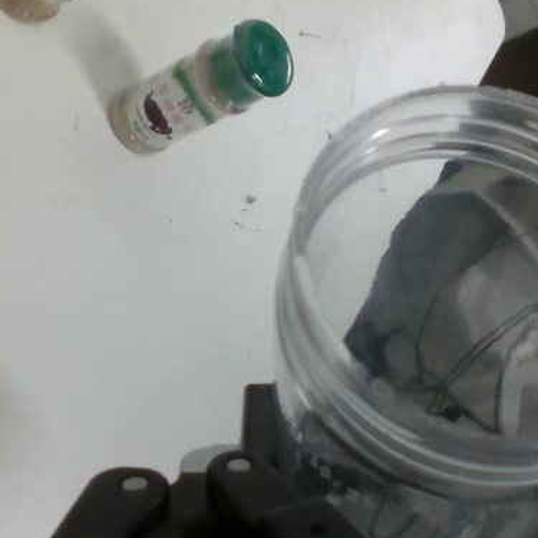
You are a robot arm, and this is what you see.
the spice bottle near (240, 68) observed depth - 15.8 in.
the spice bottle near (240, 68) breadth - 1.3 in.
